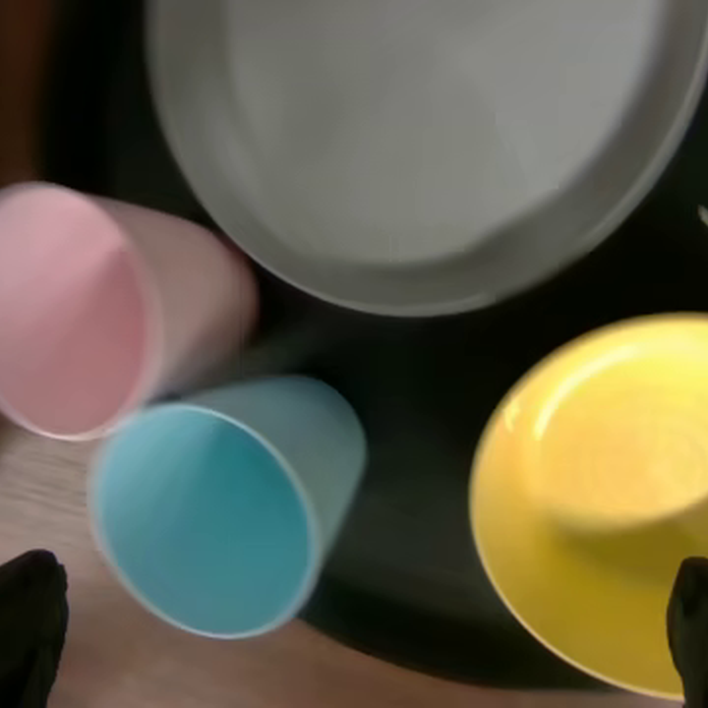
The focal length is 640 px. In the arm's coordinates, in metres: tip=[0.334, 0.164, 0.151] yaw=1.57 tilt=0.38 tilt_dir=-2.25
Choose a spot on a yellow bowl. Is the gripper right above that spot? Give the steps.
Yellow bowl: pixel (687, 441)
Where the gripper would land: (487, 369)
Gap right in the picture ≈ 0.070 m
Gap up in the picture ≈ -0.020 m
Picture right, in the arm's axes = (cos(yaw), sin(yaw)) = (cos(1.57), sin(1.57)) = (0.001, 1.000)
Picture up, in the arm's axes = (-sin(yaw), cos(yaw)) = (-1.000, 0.001)
Move = gap right × picture right + gap up × picture up = 0.070 × (0.001, 1.000) + (-0.020) × (-1.000, 0.001) = (0.020, 0.070) m
Target = tip + move = (0.334, 0.164) + (0.020, 0.070) = (0.354, 0.234) m
Distance to move = √(0.020² + 0.070²) = 0.073 m
Lined up (within 0.02 m)? 0.073 ≥ 0.02, so no
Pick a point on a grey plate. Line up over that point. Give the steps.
Grey plate: pixel (423, 140)
Where the gripper would land: (487, 369)
Gap right in the picture ≈ -0.026 m
Gap up in the picture ≈ 0.083 m
Picture right, in the arm's axes = (cos(yaw), sin(yaw)) = (cos(1.57), sin(1.57)) = (0.001, 1.000)
Picture up, in the arm's axes = (-sin(yaw), cos(yaw)) = (-1.000, 0.001)
Move = gap right × picture right + gap up × picture up = -0.026 × (0.001, 1.000) + 0.083 × (-1.000, 0.001) = (-0.083, -0.026) m
Target = tip + move = (0.334, 0.164) + (-0.083, -0.026) = (0.251, 0.138) m
Distance to move = √((-0.083)² + (-0.026)²) = 0.087 m
Lined up before the move (within 0.02 m)? 0.087 ≥ 0.02, so no
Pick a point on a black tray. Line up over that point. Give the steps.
Black tray: pixel (406, 602)
Where the gripper would land: (487, 369)
Gap right in the picture ≈ -0.030 m
Gap up in the picture ≈ -0.106 m
Picture right, in the arm's axes = (cos(yaw), sin(yaw)) = (cos(1.57), sin(1.57)) = (0.001, 1.000)
Picture up, in the arm's axes = (-sin(yaw), cos(yaw)) = (-1.000, 0.001)
Move = gap right × picture right + gap up × picture up = -0.030 × (0.001, 1.000) + (-0.106) × (-1.000, 0.001) = (0.106, -0.030) m
Target = tip + move = (0.334, 0.164) + (0.106, -0.030) = (0.440, 0.134) m
Distance to move = √(0.106² + (-0.030)²) = 0.110 m
Lined up before the move (within 0.02 m)? 0.110 ≥ 0.02, so no
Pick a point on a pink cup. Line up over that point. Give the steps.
Pink cup: pixel (105, 294)
Where the gripper would land: (487, 369)
Gap right in the picture ≈ -0.141 m
Gap up in the picture ≈ 0.027 m
Picture right, in the arm's axes = (cos(yaw), sin(yaw)) = (cos(1.57), sin(1.57)) = (0.001, 1.000)
Picture up, in the arm's axes = (-sin(yaw), cos(yaw)) = (-1.000, 0.001)
Move = gap right × picture right + gap up × picture up = -0.141 × (0.001, 1.000) + 0.027 × (-1.000, 0.001) = (-0.027, -0.141) m
Target = tip + move = (0.334, 0.164) + (-0.027, -0.141) = (0.307, 0.023) m
Distance to move = √((-0.027)² + (-0.141)²) = 0.144 m
Lined up before the move (within 0.02 m)? 0.144 ≥ 0.02, so no
